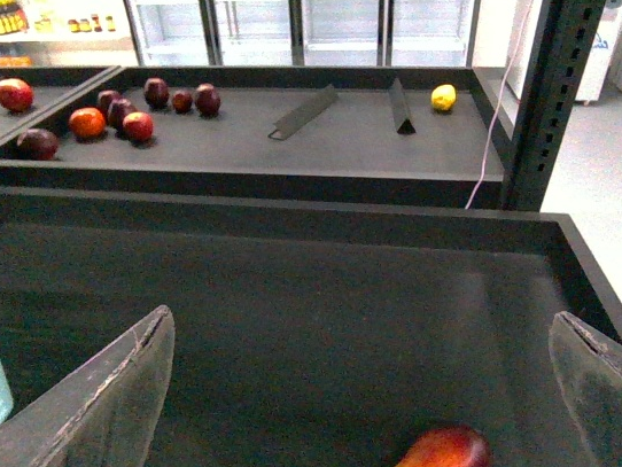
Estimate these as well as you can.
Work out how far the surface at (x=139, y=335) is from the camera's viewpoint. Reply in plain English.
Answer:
Close to 87 millimeters.
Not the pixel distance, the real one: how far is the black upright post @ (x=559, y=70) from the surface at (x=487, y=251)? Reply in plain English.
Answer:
Around 308 millimeters.
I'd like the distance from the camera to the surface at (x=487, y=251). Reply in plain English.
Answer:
It's 781 millimeters away.
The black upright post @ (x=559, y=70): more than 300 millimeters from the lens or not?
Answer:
yes
